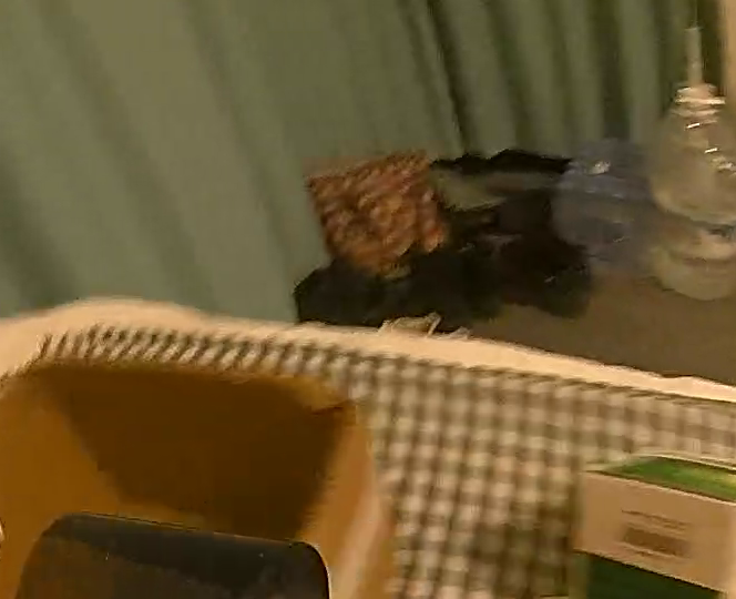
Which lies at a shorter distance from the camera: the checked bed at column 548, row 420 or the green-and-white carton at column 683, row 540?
green-and-white carton

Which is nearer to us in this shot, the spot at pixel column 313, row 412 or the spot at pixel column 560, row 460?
spot at pixel column 313, row 412

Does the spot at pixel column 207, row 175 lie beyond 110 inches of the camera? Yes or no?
No.

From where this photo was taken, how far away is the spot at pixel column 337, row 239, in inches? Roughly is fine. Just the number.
63

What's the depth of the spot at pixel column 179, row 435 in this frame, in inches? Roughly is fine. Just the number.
14

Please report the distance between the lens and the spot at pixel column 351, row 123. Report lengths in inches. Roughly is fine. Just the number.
67

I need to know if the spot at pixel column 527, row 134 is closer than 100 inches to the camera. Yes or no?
Yes.

